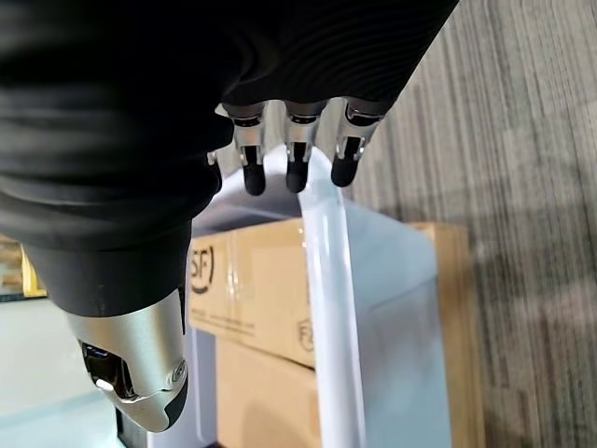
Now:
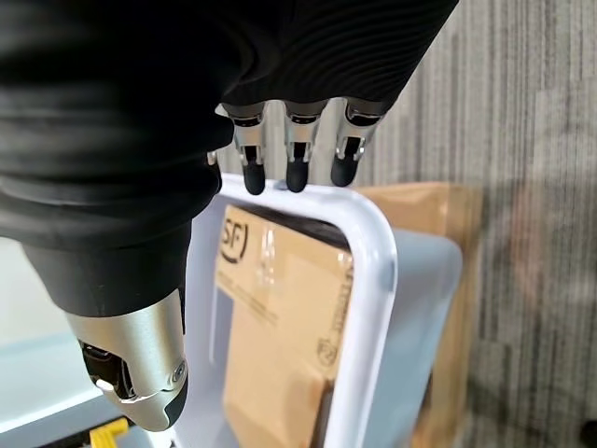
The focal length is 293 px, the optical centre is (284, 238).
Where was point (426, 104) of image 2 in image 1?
[398, 149]
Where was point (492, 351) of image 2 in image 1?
[507, 399]
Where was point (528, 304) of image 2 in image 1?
[535, 343]
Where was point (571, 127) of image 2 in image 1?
[543, 160]
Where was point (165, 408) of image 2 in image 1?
on the gripper
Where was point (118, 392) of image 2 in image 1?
on the gripper
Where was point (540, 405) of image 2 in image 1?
out of view
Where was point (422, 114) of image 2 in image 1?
[395, 158]
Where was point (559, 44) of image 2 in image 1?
[517, 85]
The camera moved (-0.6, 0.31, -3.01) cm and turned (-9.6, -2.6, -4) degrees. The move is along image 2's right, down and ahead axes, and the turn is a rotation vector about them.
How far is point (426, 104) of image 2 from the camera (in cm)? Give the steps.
Same point in image 1: (398, 149)
Lens distortion: small
Corrected for the turn = (398, 149) rotated by (9.6, 2.6, 4) degrees = (430, 99)
Shift in y = 99 - 104 = -5 px, too small to triangulate
Estimated depth ≈ 59.6 cm
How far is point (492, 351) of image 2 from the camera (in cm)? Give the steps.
Same point in image 1: (507, 399)
Lens distortion: small
Corrected for the turn = (507, 399) rotated by (9.6, 2.6, 4) degrees = (500, 359)
Shift in x = 500 - 492 = 8 px, too small to triangulate
Estimated depth ≈ 53.5 cm
